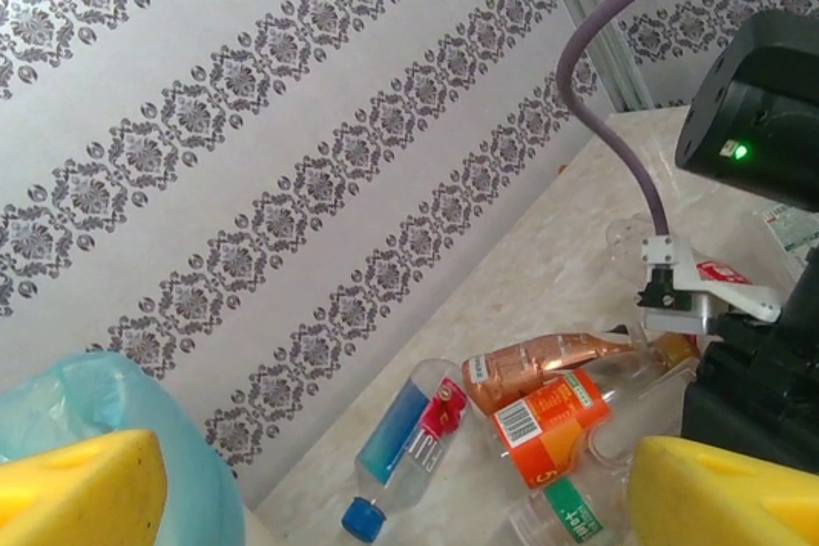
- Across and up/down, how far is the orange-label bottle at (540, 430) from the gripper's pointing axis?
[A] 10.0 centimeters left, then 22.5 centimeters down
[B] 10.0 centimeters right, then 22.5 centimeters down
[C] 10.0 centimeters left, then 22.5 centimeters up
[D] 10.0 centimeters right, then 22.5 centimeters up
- [B]
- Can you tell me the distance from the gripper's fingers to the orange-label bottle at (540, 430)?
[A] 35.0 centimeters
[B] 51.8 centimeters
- [A]
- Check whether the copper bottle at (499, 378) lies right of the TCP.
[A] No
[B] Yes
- [B]
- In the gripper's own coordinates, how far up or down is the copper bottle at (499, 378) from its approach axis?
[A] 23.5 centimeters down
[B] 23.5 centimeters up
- [A]
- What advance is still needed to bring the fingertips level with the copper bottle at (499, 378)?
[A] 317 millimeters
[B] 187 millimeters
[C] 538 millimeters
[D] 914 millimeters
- [A]
